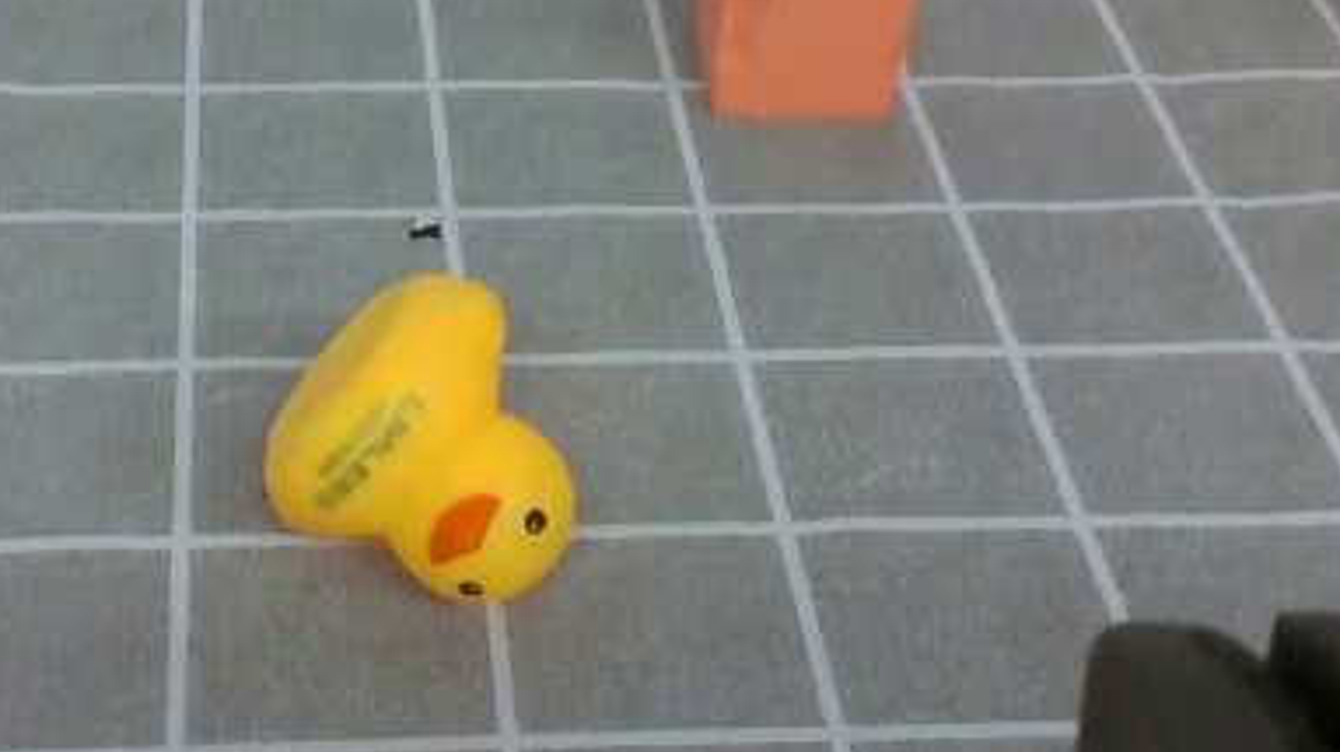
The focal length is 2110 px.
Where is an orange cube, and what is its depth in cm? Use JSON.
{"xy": [806, 1], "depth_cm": 41.3}
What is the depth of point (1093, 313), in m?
0.389
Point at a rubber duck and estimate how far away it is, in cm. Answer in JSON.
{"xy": [397, 449], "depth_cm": 32.6}
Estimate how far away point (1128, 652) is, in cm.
10.7
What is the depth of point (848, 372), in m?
0.376
